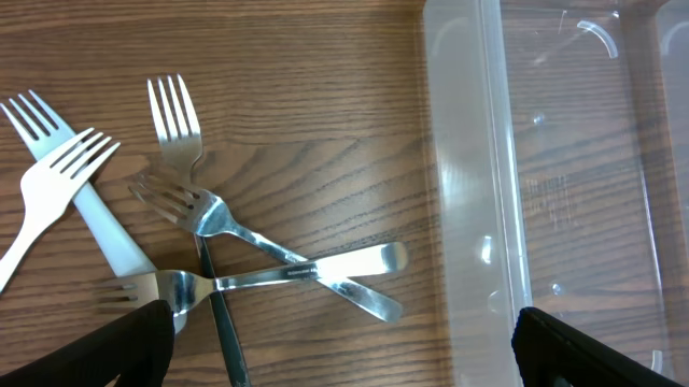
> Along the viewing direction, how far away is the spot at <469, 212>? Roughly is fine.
24 centimetres
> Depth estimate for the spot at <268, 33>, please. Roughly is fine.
23 centimetres
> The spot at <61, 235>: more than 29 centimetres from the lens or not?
no
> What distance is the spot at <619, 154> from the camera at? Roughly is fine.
26 centimetres
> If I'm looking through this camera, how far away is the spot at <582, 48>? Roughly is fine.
26 centimetres
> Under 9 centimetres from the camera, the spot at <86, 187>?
no
